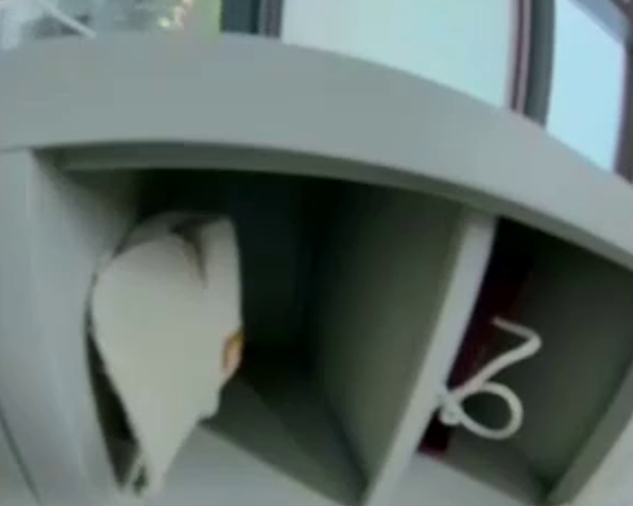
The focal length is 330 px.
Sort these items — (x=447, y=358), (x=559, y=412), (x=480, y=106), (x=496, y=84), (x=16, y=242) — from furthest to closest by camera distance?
(x=496, y=84)
(x=559, y=412)
(x=447, y=358)
(x=480, y=106)
(x=16, y=242)

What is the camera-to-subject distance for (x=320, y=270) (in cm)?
44.3

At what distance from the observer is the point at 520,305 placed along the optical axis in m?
0.387

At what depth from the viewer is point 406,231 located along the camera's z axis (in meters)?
0.248

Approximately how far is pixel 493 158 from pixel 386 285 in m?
0.164

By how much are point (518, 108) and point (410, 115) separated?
43.49 inches

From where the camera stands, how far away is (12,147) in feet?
0.231

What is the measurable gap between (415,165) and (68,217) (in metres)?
0.116

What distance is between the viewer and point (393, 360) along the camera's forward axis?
0.238 metres

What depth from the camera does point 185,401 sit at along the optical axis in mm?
145

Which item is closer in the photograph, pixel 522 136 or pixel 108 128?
pixel 108 128

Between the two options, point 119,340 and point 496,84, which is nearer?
point 119,340

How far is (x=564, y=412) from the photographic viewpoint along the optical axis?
286 mm

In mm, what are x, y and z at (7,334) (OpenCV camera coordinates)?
(-98, 19, 76)

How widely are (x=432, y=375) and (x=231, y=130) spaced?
18.5 centimetres

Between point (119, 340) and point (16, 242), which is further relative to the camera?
point (119, 340)

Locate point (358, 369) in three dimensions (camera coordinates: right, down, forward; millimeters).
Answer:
(41, 106, 297)

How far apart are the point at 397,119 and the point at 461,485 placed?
34.1cm

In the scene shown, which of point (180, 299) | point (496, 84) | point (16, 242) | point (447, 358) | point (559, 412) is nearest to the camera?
point (16, 242)

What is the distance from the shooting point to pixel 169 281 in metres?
0.146

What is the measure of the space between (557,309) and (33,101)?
43.7 centimetres

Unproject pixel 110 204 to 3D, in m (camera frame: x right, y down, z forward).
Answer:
(-0.097, -0.028, 0.145)

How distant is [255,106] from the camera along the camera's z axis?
0.088 m
